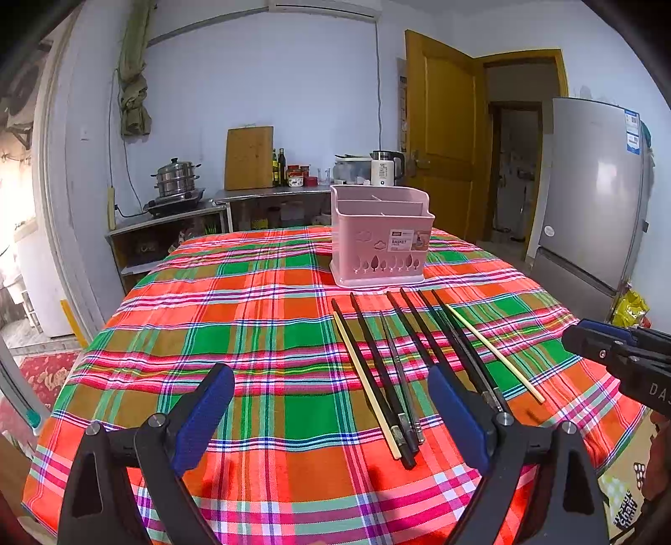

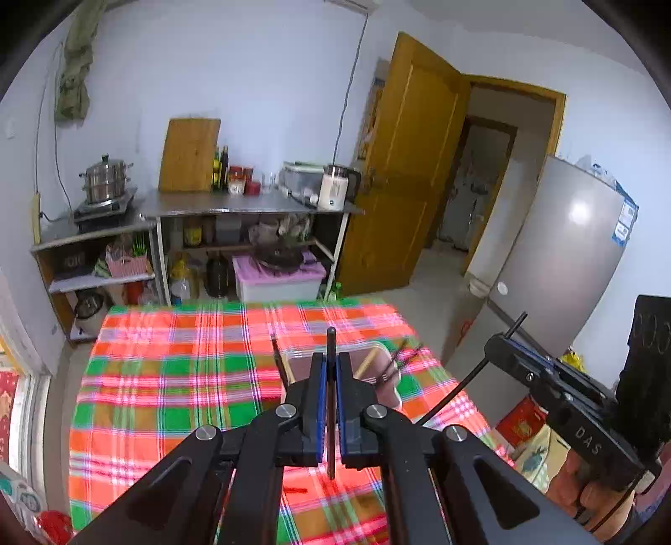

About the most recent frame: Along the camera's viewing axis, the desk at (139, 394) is 0.32 m out.
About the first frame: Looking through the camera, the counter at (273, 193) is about 1.28 m away.
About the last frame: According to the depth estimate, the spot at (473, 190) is 3.37 m from the camera.
